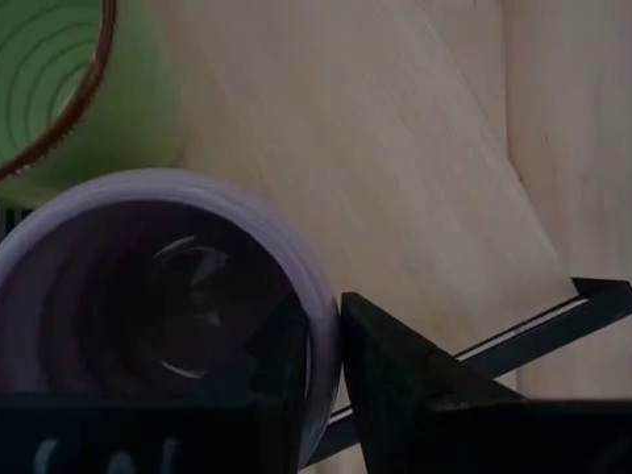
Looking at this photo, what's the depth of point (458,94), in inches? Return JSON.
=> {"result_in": 7.6}
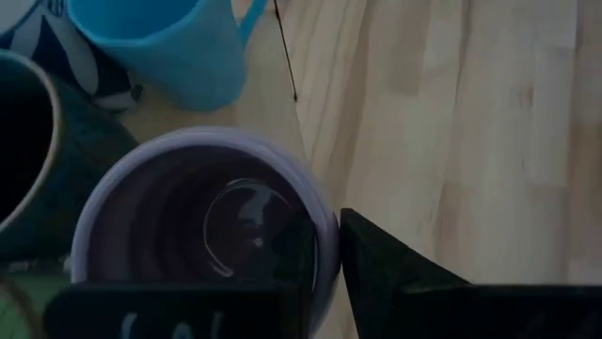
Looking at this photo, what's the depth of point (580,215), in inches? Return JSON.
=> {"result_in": 13.3}
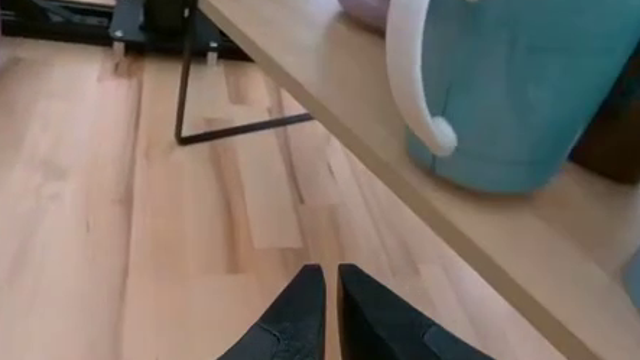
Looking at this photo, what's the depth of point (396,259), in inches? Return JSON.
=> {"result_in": 15.7}
